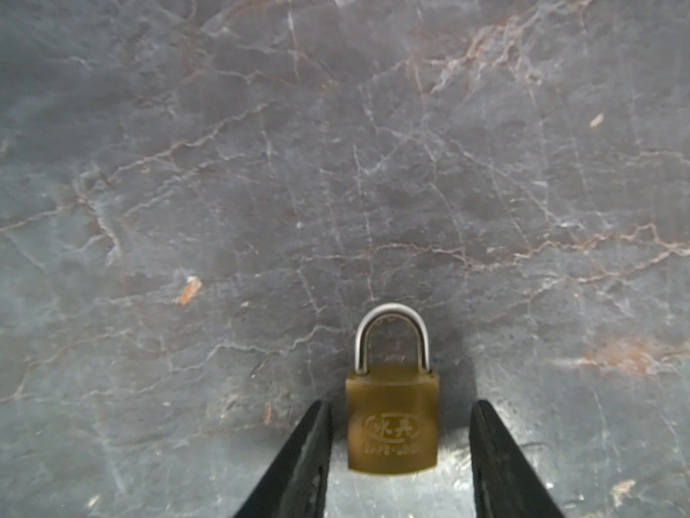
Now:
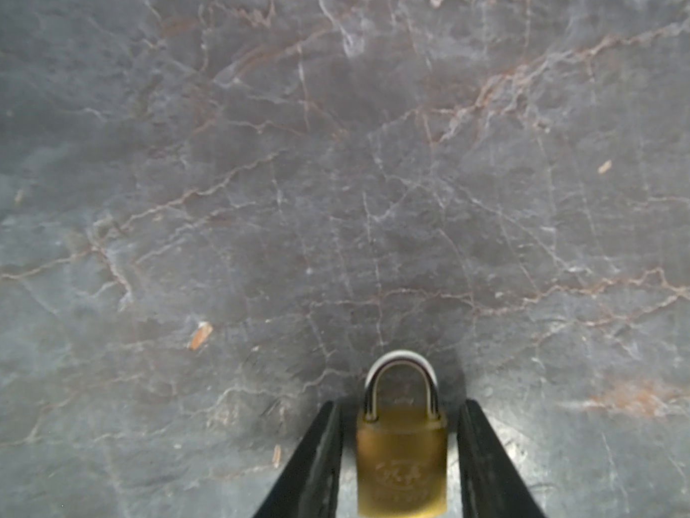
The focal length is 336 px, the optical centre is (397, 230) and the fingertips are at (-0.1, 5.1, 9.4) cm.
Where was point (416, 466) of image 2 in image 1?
[407, 419]
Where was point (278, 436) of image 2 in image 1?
[268, 394]
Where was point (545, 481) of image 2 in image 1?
[537, 440]
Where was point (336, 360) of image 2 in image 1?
[326, 315]
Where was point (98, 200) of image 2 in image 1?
[84, 151]
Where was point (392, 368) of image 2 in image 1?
[383, 323]
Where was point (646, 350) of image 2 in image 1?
[638, 307]
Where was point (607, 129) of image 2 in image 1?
[598, 82]
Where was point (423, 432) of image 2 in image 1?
[414, 385]
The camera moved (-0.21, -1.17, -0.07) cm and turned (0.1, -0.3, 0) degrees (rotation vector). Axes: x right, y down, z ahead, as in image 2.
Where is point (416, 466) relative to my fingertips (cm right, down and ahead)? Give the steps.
In image 1: (407, 419)
Lens distortion: small
Without the rotation = (407, 419) rotated by (-0.1, 0.3, 0) degrees = (409, 420)
Shift in y = 420 - 466 = -46 px
Pixels from centre = 420 - 230 = 190 px
Depth = (focal length * move down - pixels from centre * move ahead) / shift = (336 * (-1.17) - 190 * (-0.07)) / (-46) = (-393.12 - (-13.3)) / (-46) = -379.82 / (-46) = 8.3 cm
Right of the camera ≈ 0.5 cm
Down from the camera ≈ 5.4 cm
From the fingertips = (right, down, depth) - fingertips = (0.5, 5.4, 8.3) - (-0.1, 5.1, 9.4) = (0.6, 0.3, -1.1) cm
Would closing now pinch that exact spot? yes
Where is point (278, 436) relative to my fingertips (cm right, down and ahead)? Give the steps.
In image 1: (268, 394)
Lens distortion: small, but non-square pixels can throw off triangulation
Estimated depth ≈ 9.8 cm
Right of the camera ≈ -3.5 cm
Down from the camera ≈ 5.6 cm
From the fingertips = (right, down, depth) - fingertips = (-3.5, 5.6, 9.8) - (-0.1, 5.1, 9.4) = (-3.4, 0.5, 0.4) cm
Would closing now pinch that exact spot? maybe
